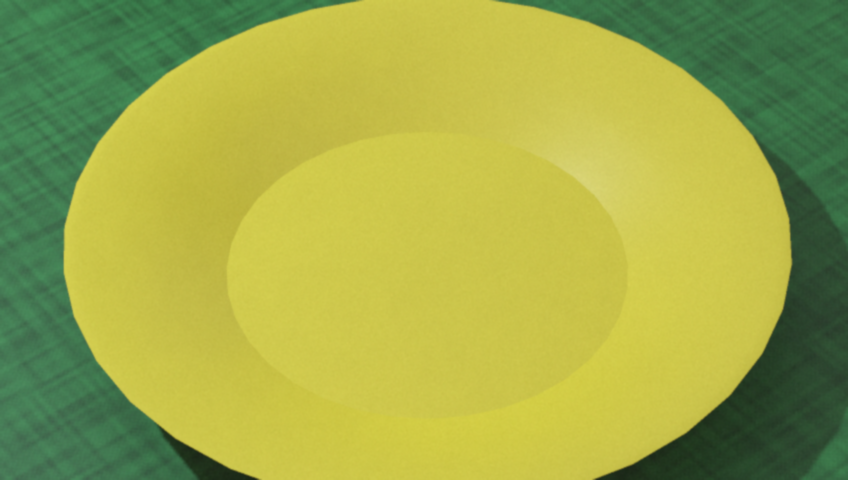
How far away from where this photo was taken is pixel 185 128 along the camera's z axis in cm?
55.2

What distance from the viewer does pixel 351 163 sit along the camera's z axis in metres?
0.558

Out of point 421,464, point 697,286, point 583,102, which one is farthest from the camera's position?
point 583,102

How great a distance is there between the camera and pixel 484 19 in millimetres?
578

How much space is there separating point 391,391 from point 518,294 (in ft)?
0.139

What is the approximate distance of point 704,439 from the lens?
499 mm

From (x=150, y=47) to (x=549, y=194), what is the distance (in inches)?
4.79

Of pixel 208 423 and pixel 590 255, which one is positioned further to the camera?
pixel 590 255

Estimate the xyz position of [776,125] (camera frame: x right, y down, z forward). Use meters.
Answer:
(0.091, -0.030, 0.574)

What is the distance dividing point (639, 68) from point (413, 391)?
0.372 ft

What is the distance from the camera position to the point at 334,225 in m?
0.542

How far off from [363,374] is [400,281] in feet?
0.101

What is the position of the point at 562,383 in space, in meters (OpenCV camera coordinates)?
(0.031, 0.033, 0.505)

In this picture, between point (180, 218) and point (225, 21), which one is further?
point (225, 21)

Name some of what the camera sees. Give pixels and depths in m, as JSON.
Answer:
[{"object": "plate", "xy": [427, 247], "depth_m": 0.537}]

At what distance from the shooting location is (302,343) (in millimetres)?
515

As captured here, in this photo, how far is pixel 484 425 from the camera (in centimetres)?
49.3

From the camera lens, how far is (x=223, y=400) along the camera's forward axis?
1.610 ft
